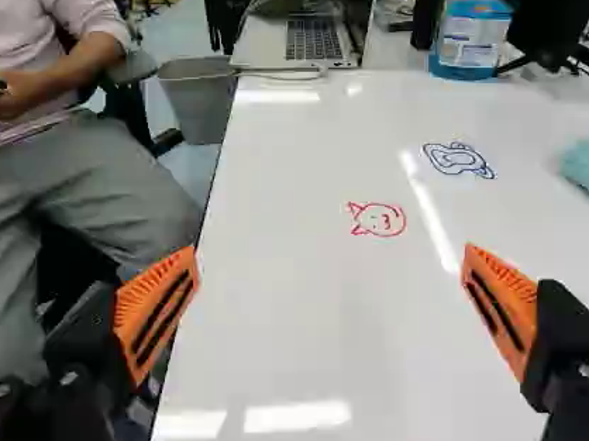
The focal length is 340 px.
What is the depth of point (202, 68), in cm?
154.1
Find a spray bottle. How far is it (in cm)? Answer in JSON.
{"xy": [475, 20], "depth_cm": 50.1}
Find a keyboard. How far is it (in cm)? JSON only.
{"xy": [312, 40], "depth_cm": 65.7}
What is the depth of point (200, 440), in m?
0.181
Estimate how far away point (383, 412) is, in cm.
19.3
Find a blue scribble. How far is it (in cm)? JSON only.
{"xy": [453, 159], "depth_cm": 38.7}
